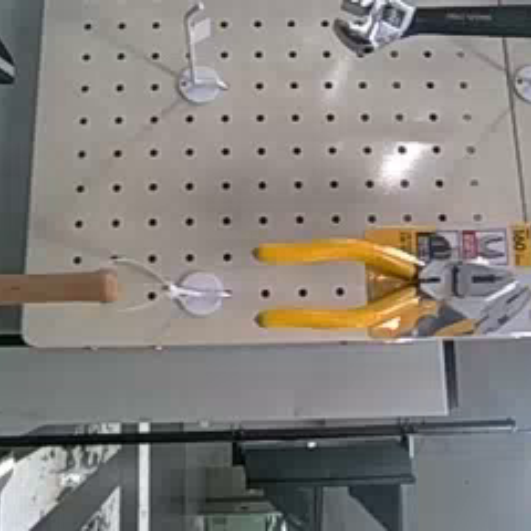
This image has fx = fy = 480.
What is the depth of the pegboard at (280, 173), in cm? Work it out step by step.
Physical size ≈ 39.2 cm
Endpoints: (34, 173), (516, 173)
Size in the image = 516 - 34 = 482 px
Distance = focal length * physical size / size in the image = 480 * 39.2 / 482 = 39.0 cm
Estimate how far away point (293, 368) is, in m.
0.39
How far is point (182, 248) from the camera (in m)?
0.37
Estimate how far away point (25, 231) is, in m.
0.41
